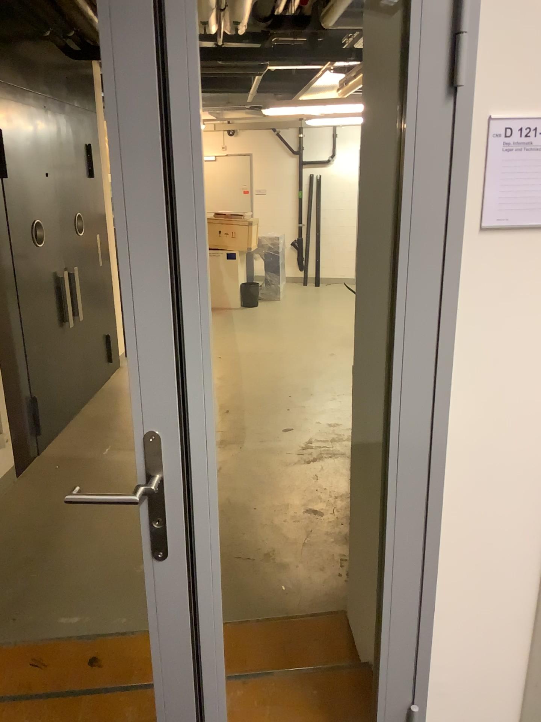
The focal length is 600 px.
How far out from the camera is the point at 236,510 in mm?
3619

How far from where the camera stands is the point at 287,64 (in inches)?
123

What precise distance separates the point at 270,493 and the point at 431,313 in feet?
8.91

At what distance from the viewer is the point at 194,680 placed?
1326 mm

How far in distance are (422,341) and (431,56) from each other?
557mm

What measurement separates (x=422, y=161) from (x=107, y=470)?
3.39m

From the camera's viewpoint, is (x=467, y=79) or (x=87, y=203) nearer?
(x=467, y=79)

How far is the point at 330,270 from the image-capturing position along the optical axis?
3.47 metres

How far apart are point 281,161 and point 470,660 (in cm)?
255

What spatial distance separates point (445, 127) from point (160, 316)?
663mm

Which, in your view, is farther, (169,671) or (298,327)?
(298,327)

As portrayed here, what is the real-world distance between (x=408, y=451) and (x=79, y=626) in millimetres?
1966

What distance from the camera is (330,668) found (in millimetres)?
2125

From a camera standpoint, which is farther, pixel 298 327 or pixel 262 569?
pixel 298 327

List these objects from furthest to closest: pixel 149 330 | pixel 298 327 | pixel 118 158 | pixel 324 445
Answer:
pixel 324 445
pixel 298 327
pixel 149 330
pixel 118 158

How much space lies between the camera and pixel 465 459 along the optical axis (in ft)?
4.56

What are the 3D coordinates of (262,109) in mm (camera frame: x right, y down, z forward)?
(-39, -1292, 3186)

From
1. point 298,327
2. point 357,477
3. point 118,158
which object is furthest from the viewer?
point 298,327

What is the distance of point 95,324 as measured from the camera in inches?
137

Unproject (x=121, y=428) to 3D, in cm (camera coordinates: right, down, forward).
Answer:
(-91, 46, 366)

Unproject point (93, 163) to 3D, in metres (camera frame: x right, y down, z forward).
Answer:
(-0.93, -0.99, 3.14)

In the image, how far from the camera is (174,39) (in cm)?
109

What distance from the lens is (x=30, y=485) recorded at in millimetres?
3896
